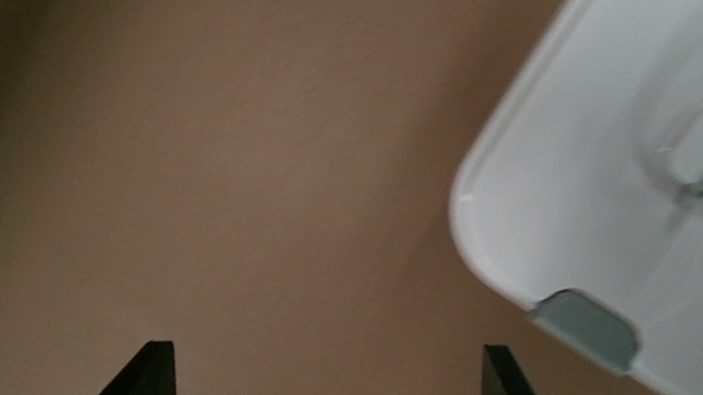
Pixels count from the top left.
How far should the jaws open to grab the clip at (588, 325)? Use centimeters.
My estimate is 3.2 centimeters.
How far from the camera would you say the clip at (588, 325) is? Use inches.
Close to 12.4 inches.
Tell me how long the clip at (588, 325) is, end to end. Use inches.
Approximately 2.5 inches.
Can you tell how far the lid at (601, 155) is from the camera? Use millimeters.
Around 301 millimeters.
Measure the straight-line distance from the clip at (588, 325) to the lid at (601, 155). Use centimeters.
roughly 10.4 centimeters
